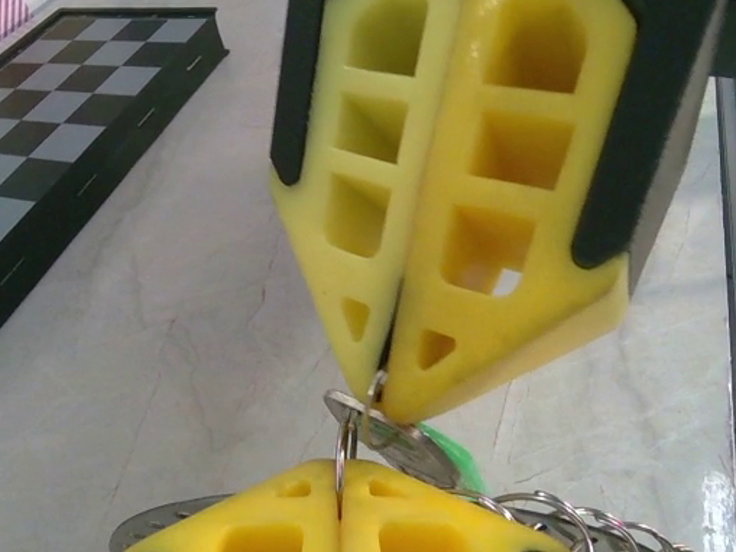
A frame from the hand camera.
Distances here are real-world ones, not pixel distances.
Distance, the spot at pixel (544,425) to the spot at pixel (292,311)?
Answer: 14.2 centimeters
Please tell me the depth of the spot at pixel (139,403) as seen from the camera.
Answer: 28.6 centimeters
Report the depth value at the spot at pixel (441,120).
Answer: 6.9 centimeters
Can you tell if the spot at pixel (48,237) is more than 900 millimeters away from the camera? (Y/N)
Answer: N
